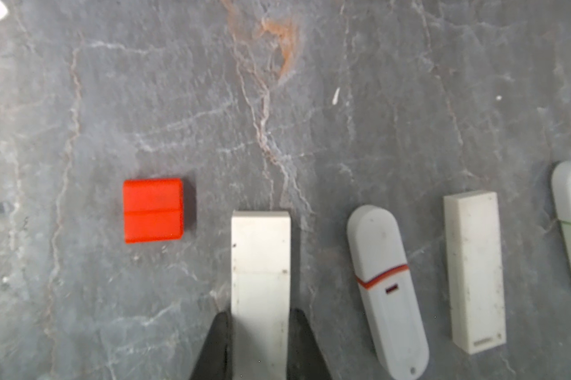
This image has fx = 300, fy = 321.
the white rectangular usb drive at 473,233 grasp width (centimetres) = 2.0
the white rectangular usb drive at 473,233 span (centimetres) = 5.7
